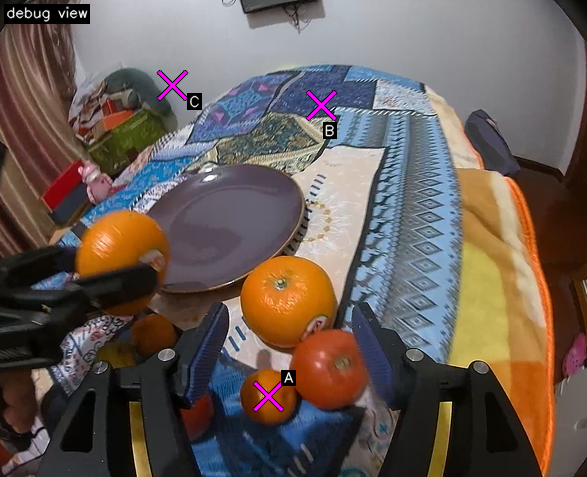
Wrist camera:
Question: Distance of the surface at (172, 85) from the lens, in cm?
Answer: 124.9

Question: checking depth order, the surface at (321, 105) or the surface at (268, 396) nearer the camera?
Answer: surface at (268, 396)

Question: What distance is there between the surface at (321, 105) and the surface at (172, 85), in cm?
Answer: 143.7

